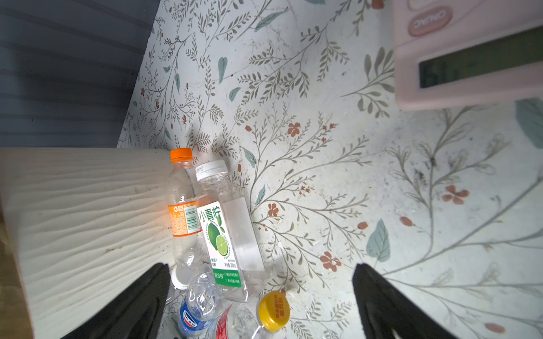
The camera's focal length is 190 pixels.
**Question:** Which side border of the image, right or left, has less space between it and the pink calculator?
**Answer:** right

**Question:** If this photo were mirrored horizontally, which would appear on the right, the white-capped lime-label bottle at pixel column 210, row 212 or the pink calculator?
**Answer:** the white-capped lime-label bottle

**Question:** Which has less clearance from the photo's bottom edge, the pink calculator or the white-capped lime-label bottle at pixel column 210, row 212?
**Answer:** the white-capped lime-label bottle

